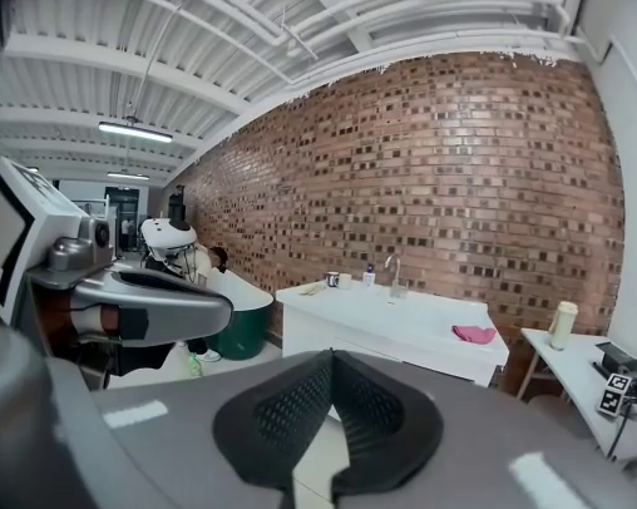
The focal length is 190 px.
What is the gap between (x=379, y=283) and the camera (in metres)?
1.150

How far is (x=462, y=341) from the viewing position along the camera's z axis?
490 mm

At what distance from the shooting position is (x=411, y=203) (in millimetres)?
1009

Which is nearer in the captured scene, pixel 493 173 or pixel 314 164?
pixel 493 173

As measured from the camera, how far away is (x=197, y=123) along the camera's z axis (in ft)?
8.031

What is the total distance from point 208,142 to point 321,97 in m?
2.282

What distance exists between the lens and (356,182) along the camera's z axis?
1207 mm

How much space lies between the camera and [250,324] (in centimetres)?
144.9

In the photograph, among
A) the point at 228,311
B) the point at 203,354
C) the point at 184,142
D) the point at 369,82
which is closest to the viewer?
the point at 228,311

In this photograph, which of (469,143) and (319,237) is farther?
(319,237)

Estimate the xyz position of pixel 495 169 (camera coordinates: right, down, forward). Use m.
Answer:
(0.935, -0.460, 0.713)

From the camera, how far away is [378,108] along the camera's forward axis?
1079 millimetres

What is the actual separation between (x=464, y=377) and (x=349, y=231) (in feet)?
3.358

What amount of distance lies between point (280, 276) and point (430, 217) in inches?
50.13

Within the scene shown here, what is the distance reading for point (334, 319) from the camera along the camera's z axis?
772mm

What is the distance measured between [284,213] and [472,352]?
154.8cm

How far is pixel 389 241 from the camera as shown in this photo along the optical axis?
110.2 centimetres

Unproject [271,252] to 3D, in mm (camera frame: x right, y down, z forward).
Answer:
(-432, -17, 1725)

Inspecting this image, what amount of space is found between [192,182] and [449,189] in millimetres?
3760

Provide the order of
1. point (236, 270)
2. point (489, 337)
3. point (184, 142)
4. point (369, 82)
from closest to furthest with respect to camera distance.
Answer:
point (489, 337), point (369, 82), point (236, 270), point (184, 142)

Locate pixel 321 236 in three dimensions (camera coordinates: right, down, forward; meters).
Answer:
(0.022, -0.134, 1.390)

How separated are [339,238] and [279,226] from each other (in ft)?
2.021

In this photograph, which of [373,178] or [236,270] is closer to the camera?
[373,178]
